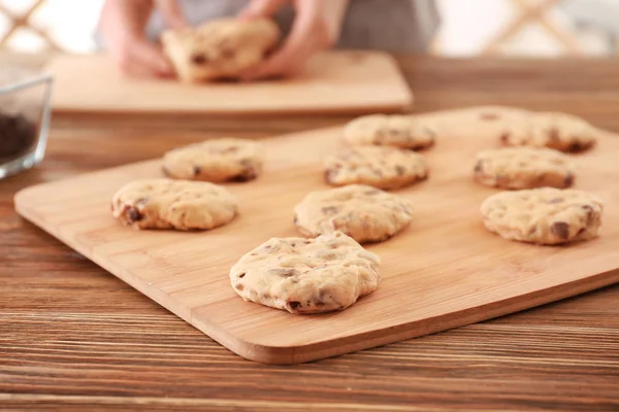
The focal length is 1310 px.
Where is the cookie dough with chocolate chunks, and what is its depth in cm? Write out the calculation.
Pixel: (306, 274)
Endpoints: (230, 277), (378, 270)
Apparent span = sqrt((378 - 230)^2 + (277 - 270)^2) = 148 px
True span: about 8.5 cm
Distance from the camera = focal length * true span / apparent span = 1310 * 8.5 / 148 = 75.2 cm
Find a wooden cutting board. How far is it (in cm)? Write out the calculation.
Pixel: (235, 98)
Endpoints: (53, 95), (409, 89)
Apparent span = sqrt((409 - 53)^2 + (95 - 89)^2) = 356 px
True span: about 31.6 cm
Distance from the camera = focal length * true span / apparent span = 1310 * 31.6 / 356 = 116.3 cm
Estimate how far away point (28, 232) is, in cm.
87.1
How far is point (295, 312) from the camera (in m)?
0.738
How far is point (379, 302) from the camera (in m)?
0.753
